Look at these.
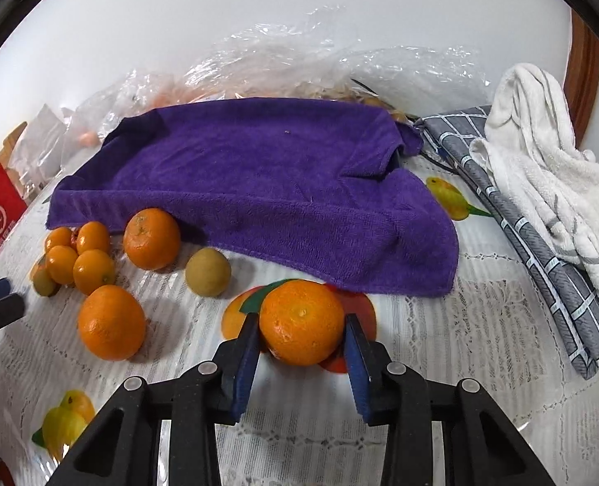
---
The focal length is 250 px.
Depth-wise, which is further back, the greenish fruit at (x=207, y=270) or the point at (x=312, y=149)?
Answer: point at (x=312, y=149)
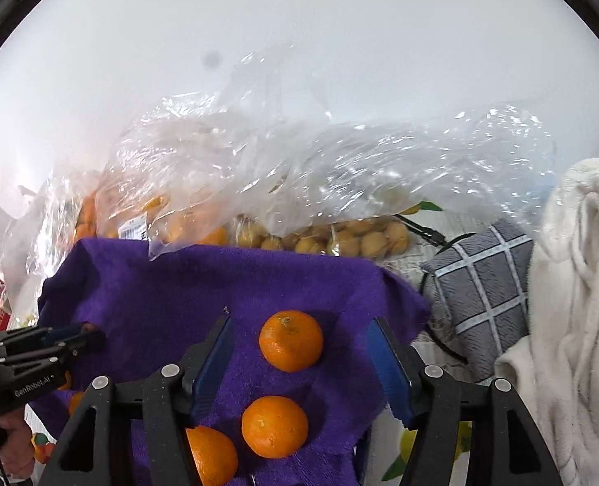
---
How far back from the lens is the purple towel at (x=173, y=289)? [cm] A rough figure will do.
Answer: 21
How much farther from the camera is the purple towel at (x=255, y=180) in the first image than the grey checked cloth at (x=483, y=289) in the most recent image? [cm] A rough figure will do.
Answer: 7
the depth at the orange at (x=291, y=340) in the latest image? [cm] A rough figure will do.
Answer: 14
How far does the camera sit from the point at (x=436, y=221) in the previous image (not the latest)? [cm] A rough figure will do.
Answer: 13
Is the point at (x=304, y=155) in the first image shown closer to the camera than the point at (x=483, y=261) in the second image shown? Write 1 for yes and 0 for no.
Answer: 0
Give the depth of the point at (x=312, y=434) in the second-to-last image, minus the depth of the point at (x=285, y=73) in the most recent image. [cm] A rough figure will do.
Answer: -6
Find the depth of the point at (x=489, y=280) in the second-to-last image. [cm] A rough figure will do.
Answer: 14
